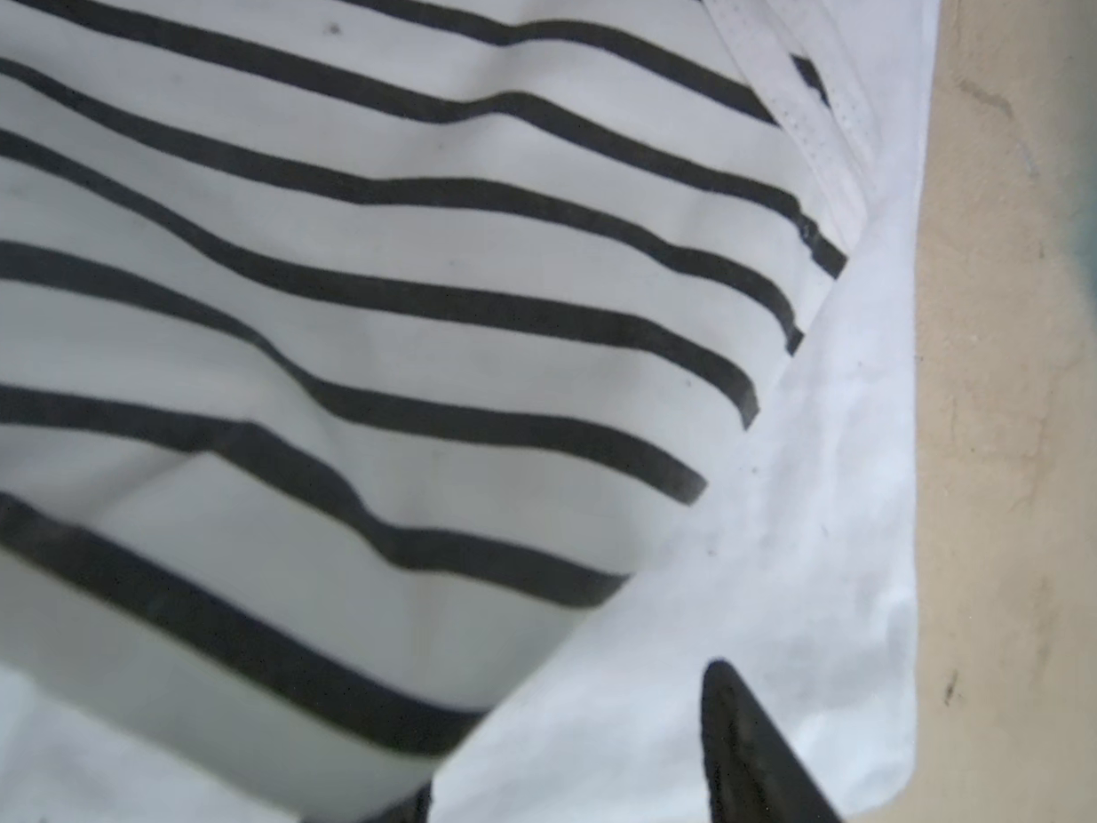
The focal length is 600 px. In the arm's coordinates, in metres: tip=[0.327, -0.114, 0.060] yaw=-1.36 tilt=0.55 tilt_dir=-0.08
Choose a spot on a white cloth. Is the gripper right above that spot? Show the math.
White cloth: at (810, 571)
Spot straight below the gripper: (542, 590)
Error right in the picture ≈ 0.061 m
Error up in the picture ≈ 0.004 m
Picture right, in the arm's axes = (cos(yaw), sin(yaw)) = (cos(-1.36), sin(-1.36)) = (0.209, -0.978)
Picture up, in the arm's axes = (-sin(yaw), cos(yaw)) = (0.978, 0.209)
Move = error right × picture right + error up × picture up = 0.061 × (0.209, -0.978) + 0.004 × (0.978, 0.209) = (0.017, -0.059) m
New position = tip + move = (0.327, -0.114) + (0.017, -0.059) = (0.344, -0.173) m
Distance to move = √(0.017² + (-0.059)²) = 0.061 m
Lined up (within 0.02 m)? 0.061 ≥ 0.02, so no
